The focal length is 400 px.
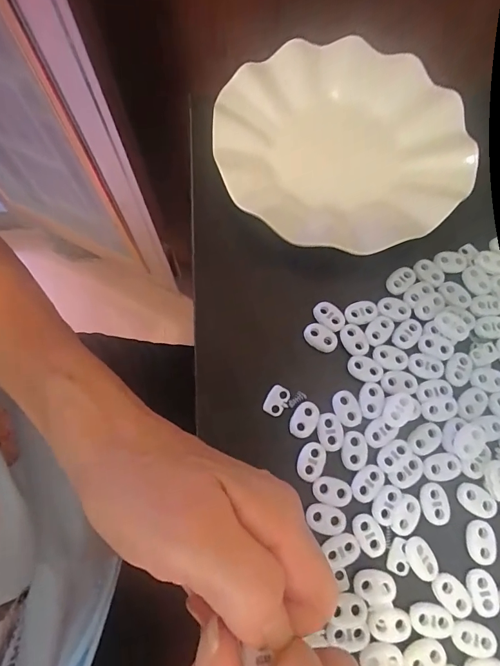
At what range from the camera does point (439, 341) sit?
259 mm

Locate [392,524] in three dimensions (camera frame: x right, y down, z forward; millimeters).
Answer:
(81, 109, 225)

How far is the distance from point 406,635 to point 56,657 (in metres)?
0.226

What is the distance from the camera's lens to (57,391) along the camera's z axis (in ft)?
0.534

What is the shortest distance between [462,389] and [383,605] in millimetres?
133

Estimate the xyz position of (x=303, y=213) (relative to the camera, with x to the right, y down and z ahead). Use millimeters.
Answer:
(39, -87, 287)

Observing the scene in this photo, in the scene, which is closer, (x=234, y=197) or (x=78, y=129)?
(x=234, y=197)

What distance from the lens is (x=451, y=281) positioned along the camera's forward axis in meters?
0.275

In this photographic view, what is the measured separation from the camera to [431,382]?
25.2 centimetres

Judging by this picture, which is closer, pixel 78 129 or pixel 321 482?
pixel 321 482

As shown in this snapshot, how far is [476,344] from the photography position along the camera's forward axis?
26.1 cm

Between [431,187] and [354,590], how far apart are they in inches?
10.53

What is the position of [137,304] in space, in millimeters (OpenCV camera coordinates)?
(-308, -77, 1084)

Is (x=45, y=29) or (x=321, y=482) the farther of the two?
(x=45, y=29)

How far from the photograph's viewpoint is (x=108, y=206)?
75.3 centimetres

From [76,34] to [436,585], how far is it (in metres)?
0.568

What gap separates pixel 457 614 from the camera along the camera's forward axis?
8.38 inches

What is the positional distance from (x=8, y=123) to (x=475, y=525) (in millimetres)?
824

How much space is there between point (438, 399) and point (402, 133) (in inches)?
8.31

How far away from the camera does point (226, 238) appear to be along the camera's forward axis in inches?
10.64

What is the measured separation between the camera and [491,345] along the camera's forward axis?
0.858 ft

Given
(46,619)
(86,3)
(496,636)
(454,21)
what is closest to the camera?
(496,636)

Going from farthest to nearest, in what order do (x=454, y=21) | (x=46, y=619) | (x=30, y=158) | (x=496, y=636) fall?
(x=30, y=158) > (x=454, y=21) > (x=46, y=619) > (x=496, y=636)
